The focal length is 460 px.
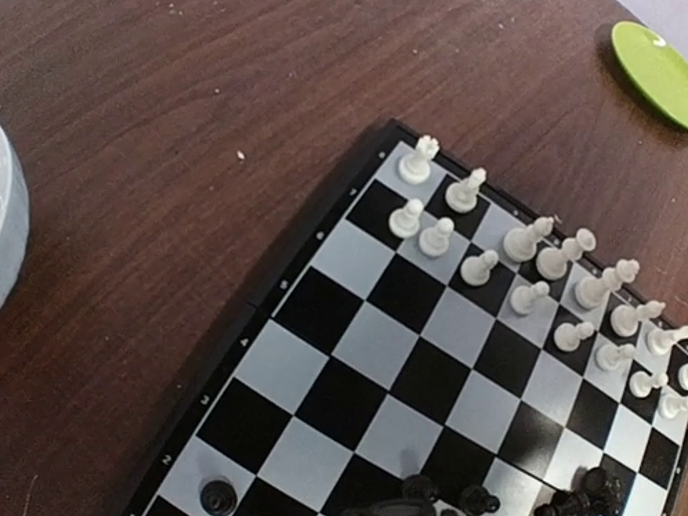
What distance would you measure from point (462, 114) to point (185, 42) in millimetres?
200

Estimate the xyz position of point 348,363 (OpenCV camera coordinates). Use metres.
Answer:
(0.002, 0.048, 0.210)

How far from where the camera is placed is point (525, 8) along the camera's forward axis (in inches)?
15.34

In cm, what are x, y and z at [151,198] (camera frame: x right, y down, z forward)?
(-10.6, -3.3, 24.1)

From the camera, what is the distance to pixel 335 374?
0.207m

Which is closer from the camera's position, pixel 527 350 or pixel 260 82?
pixel 527 350

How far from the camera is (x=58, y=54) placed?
27.0 cm

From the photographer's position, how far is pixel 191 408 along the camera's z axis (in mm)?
190

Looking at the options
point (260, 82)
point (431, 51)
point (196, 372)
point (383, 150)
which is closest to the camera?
point (196, 372)

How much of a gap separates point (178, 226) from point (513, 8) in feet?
1.185

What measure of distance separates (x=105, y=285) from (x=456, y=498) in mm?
202

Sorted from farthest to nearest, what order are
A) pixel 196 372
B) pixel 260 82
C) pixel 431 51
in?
pixel 431 51 > pixel 260 82 > pixel 196 372

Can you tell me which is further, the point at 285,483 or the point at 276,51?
the point at 276,51

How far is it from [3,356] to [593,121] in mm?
442

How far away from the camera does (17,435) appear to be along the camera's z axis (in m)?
0.181

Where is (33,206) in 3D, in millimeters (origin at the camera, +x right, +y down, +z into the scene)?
(-178, -32, 227)

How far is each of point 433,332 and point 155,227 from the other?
0.155 m

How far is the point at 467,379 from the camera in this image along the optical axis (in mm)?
217

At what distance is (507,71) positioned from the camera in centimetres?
34.0

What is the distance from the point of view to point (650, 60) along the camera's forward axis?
40.5cm

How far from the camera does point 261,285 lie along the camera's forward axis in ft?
0.720

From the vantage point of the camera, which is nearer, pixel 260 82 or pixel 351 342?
pixel 351 342

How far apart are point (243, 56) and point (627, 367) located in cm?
31.7
